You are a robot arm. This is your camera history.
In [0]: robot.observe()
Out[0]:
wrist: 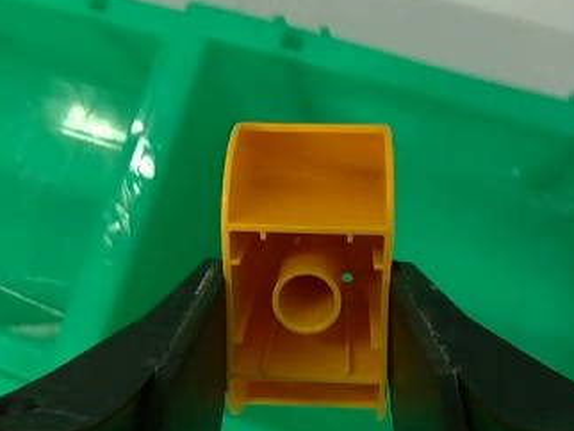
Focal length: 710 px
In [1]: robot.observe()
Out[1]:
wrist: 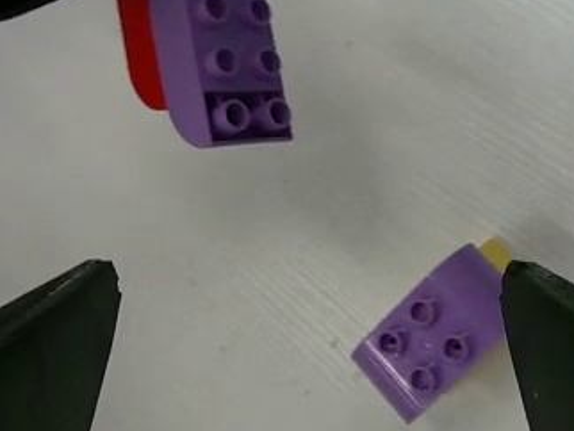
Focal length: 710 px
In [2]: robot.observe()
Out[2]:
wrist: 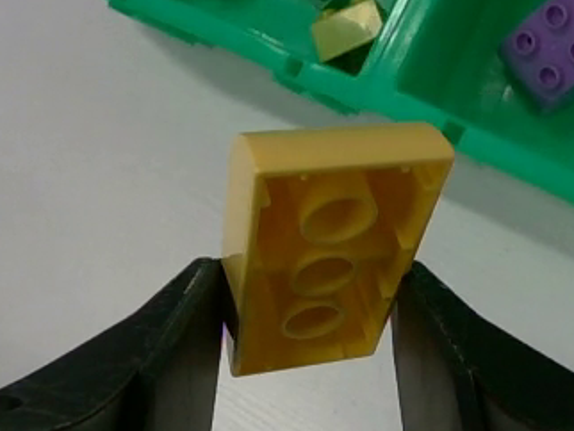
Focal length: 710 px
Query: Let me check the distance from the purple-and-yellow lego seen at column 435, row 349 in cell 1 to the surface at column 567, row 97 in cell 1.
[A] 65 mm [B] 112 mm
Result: [B] 112 mm
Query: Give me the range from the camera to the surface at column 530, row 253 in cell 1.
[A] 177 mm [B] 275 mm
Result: [B] 275 mm
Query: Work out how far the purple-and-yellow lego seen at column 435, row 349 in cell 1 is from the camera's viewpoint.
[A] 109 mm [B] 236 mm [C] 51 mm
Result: [B] 236 mm
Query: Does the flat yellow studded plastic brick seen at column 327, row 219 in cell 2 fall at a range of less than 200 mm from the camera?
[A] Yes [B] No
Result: [A] Yes
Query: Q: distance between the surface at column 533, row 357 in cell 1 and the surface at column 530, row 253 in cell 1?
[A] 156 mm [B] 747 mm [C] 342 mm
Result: [A] 156 mm
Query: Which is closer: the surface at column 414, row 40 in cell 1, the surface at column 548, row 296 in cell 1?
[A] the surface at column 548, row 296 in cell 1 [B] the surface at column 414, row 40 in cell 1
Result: [A] the surface at column 548, row 296 in cell 1
